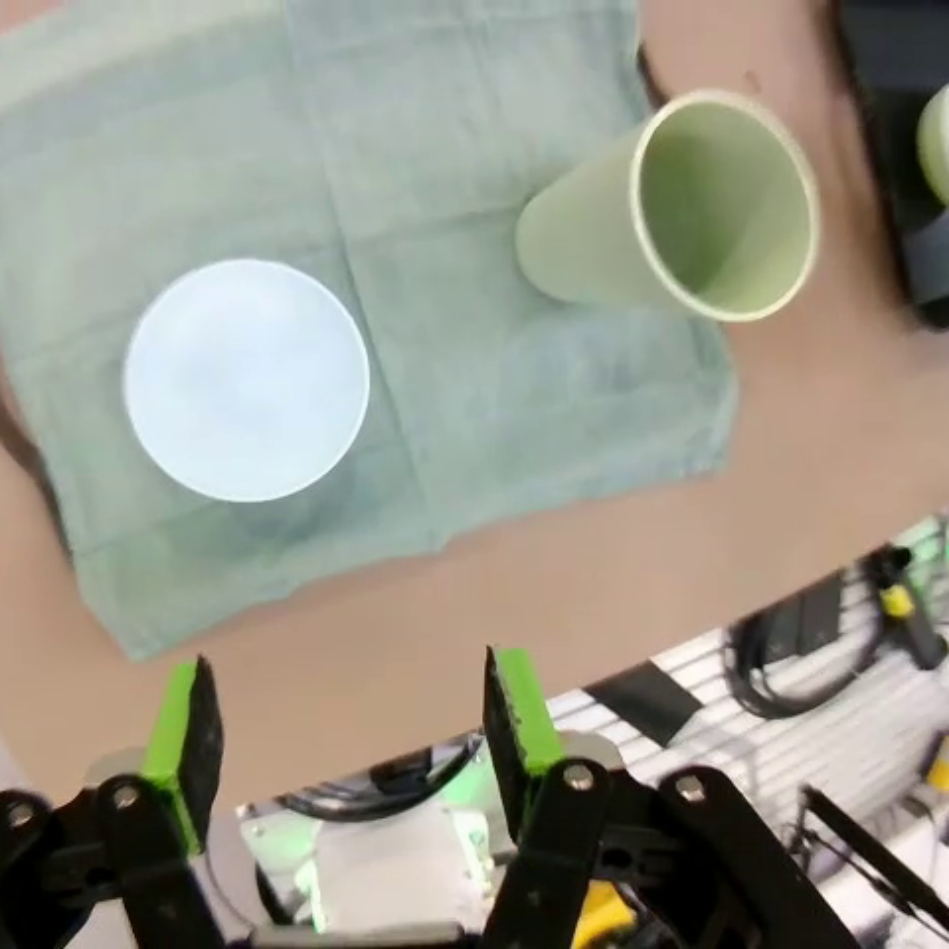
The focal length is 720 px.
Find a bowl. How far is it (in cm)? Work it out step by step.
Position in the image: (248, 356)
Edge pixels: (123, 380), (368, 380)
Size in the image = 368 - 123 = 245 px
Actual size ≈ 12.3 cm
Depth = focal length × actual size / size in the image = 720 × 12.3 / 245 = 36.1 cm
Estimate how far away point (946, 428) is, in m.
0.47
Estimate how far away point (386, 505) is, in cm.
39.2
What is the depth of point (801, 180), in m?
0.24
